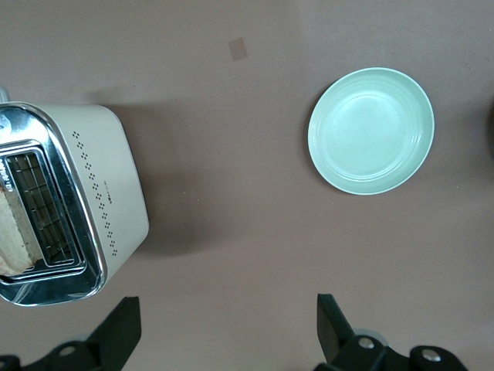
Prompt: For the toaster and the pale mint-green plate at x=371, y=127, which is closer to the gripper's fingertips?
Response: toaster

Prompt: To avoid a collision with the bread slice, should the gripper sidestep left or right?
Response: right

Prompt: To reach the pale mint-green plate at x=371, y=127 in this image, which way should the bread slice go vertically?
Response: up

